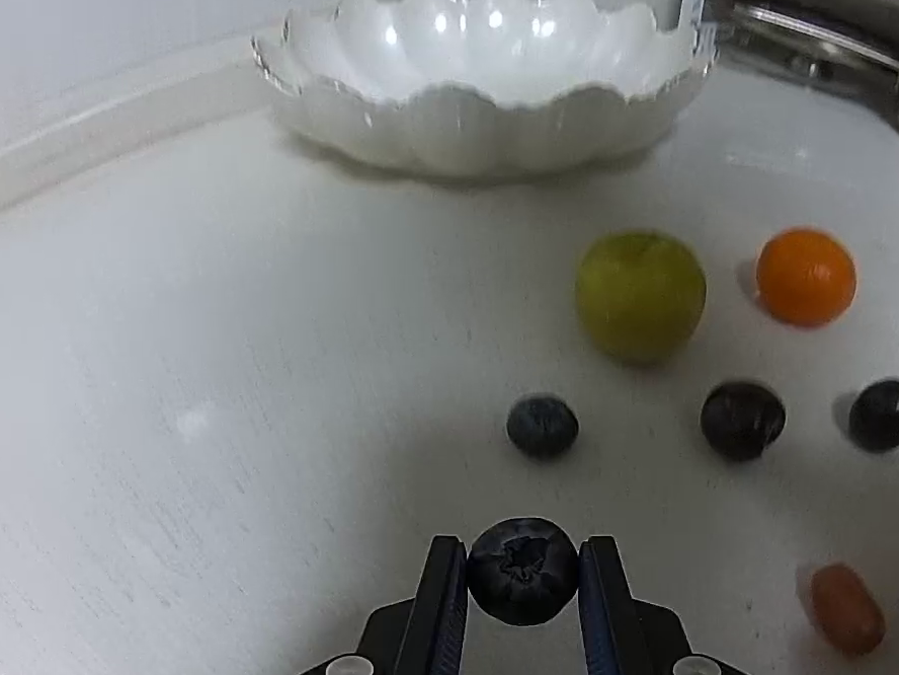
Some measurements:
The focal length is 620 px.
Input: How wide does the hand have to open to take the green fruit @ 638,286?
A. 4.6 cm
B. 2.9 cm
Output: A
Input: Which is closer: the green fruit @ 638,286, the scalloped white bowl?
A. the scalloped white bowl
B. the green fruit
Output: B
